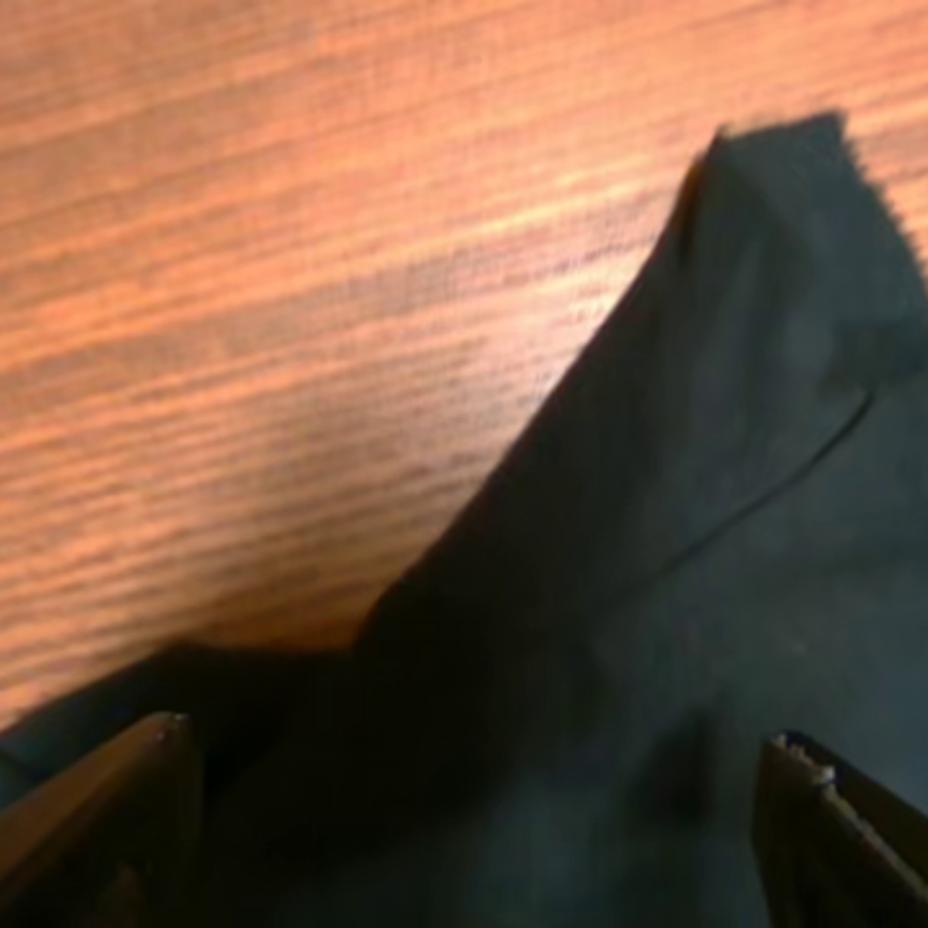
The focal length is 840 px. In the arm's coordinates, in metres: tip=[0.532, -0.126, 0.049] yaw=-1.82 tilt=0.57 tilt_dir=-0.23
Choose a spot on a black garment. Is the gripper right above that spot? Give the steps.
Black garment: pixel (880, 545)
Where the gripper would land: (482, 691)
Gap right in the image ≈ 0.071 m
Gap up in the image ≈ 0.026 m
Image right, in the arm's axes = (cos(yaw), sin(yaw)) = (cos(-1.82), sin(-1.82)) = (-0.247, -0.969)
Image up, in the arm's axes = (-sin(yaw), cos(yaw)) = (0.969, -0.247)
Move = gap right × image right + gap up × image up = 0.071 × (-0.247, -0.969) + 0.026 × (0.969, -0.247) = (0.008, -0.075) m
Target = tip + move = (0.532, -0.126) + (0.008, -0.075) = (0.540, -0.201) m
Distance to move = √(0.008² + (-0.075)²) = 0.075 m
Lined up (within 0.02 m)? 0.075 ≥ 0.02, so no
